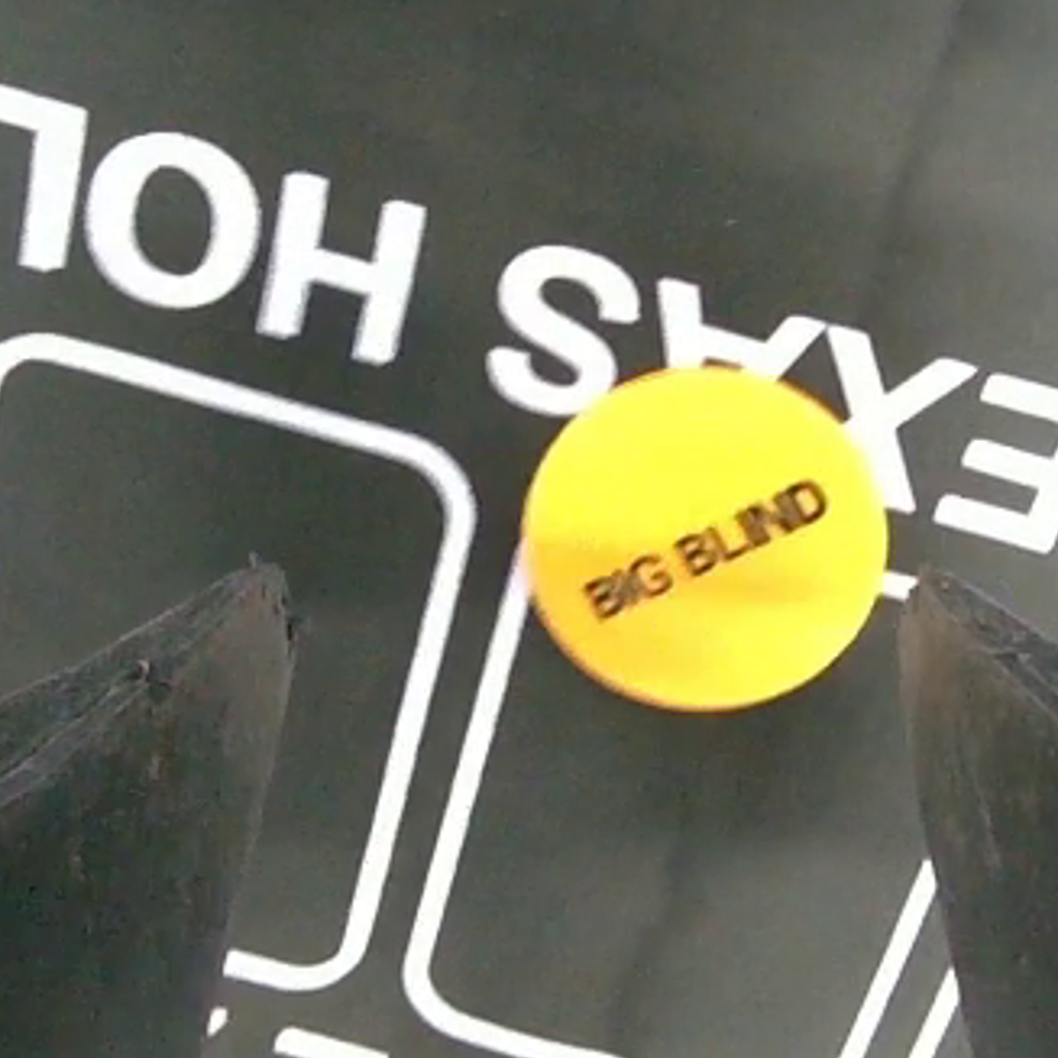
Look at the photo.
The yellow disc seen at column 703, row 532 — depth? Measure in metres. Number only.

0.167

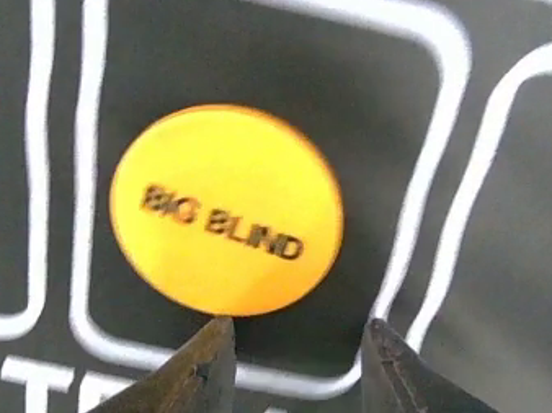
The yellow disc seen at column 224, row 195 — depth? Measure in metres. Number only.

0.129

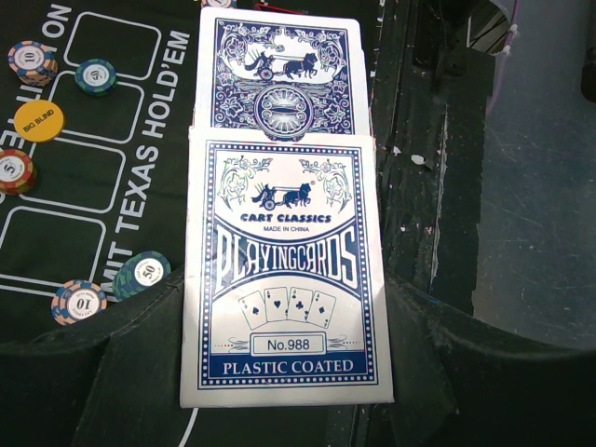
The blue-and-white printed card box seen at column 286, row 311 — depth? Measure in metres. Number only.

0.109

